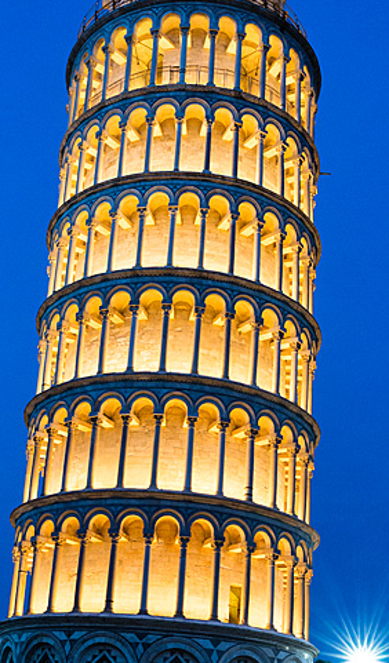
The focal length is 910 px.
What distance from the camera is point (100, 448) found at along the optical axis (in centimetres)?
3142

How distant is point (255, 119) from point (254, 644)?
19.7 meters

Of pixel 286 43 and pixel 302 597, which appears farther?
pixel 286 43

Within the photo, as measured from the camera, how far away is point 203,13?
37.0 metres

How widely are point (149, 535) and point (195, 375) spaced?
5548 mm

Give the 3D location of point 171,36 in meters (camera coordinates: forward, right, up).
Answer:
(37.40, -0.91, 11.99)

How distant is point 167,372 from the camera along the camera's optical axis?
101ft

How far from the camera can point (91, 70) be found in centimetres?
3901

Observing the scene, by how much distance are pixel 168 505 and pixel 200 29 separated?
765 inches

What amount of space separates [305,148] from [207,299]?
964 centimetres

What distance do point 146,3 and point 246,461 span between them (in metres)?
19.2

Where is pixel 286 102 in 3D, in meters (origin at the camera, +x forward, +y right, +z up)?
(38.75, 3.90, 9.72)

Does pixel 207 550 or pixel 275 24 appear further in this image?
pixel 275 24

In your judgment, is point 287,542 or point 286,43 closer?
point 287,542

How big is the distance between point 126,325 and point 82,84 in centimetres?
1244

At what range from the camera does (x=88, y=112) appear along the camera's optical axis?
37516 mm

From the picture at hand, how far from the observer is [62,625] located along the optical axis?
28371mm

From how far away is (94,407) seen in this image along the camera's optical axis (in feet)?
102

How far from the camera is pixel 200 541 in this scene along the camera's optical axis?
98.5ft

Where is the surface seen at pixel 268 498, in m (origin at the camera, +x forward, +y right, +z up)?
(32.14, 2.62, -5.94)

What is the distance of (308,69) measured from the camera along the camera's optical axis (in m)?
40.5
